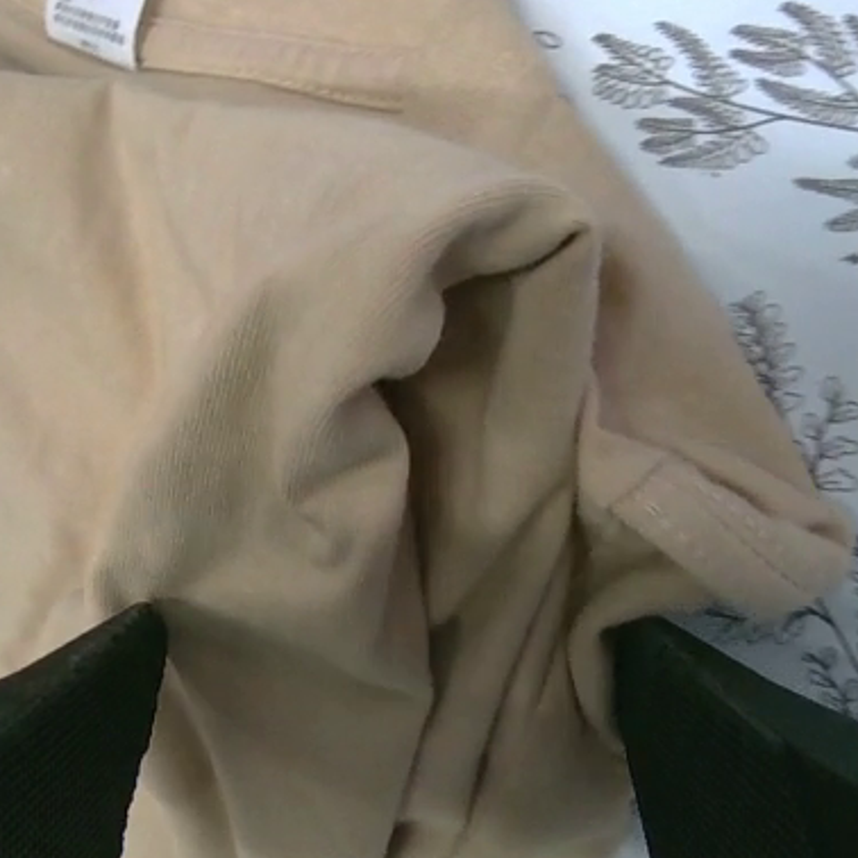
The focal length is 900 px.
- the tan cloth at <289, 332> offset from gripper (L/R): left: 0.013 m
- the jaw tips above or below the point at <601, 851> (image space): above
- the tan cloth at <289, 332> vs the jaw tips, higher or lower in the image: higher
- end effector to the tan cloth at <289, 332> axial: 0.016 m
